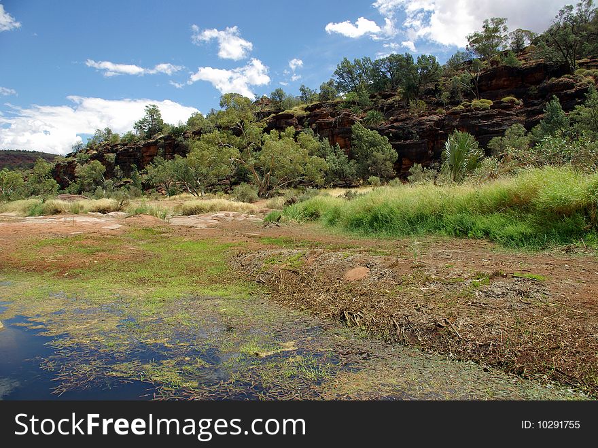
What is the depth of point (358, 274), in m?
5.59
